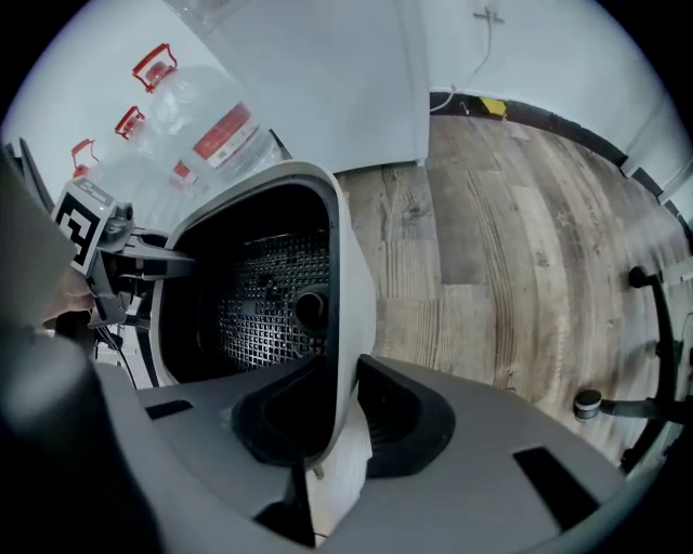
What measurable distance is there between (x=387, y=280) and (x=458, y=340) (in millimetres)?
164

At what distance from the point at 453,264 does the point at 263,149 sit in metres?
0.576

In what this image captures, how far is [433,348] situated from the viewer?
246mm

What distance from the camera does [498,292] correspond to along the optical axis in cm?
22.9

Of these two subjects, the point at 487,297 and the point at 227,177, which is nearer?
the point at 487,297

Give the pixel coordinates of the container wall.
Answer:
(343, 291)

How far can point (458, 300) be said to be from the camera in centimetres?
25.0

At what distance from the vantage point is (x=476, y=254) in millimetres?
253

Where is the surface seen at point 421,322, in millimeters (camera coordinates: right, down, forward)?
(130, 82, 261)

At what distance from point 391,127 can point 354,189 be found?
155 millimetres

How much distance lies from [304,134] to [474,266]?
1.316 ft

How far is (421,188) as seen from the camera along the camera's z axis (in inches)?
12.07

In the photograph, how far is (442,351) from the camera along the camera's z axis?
24.0 centimetres

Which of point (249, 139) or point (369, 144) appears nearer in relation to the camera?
point (369, 144)

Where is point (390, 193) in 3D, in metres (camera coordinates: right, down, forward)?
(0.095, -0.178, 0.325)

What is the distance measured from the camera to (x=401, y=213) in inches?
12.19

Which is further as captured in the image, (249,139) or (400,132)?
(249,139)

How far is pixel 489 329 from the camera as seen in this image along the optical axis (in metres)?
0.222
